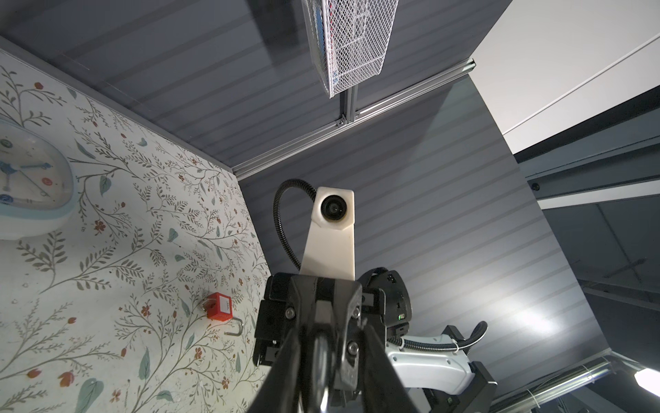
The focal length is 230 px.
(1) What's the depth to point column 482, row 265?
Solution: about 78.7 centimetres
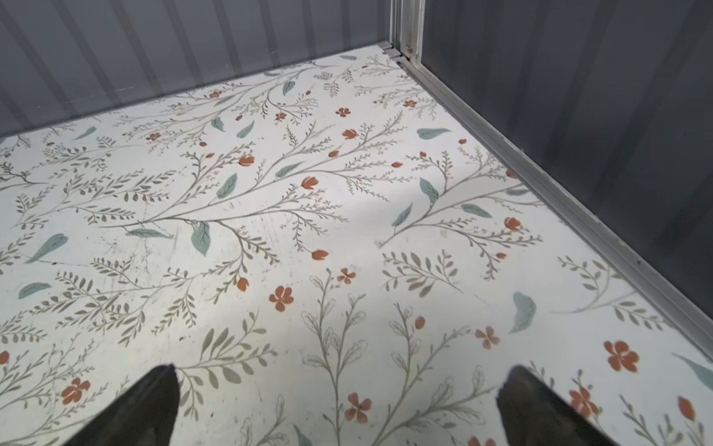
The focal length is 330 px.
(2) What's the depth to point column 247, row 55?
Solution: about 45.2 centimetres
